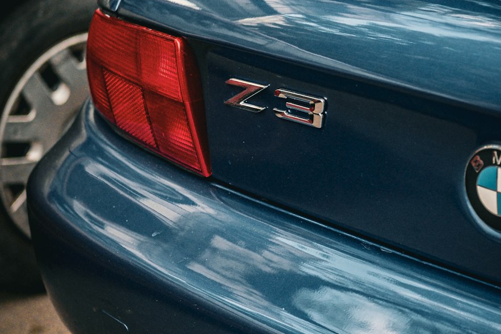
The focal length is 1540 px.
How far is the z3 chrome badge at x=284, y=111 from the red taillight lens at x=149, y=90? -> The segment joining the z3 chrome badge at x=284, y=111 and the red taillight lens at x=149, y=90 has a length of 0.24 metres.
